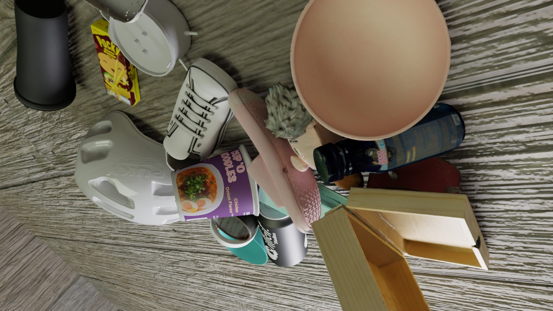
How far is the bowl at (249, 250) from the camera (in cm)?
85.2
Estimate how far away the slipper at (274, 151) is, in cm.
54.3
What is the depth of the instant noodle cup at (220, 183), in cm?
64.0
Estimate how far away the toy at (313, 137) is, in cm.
49.7
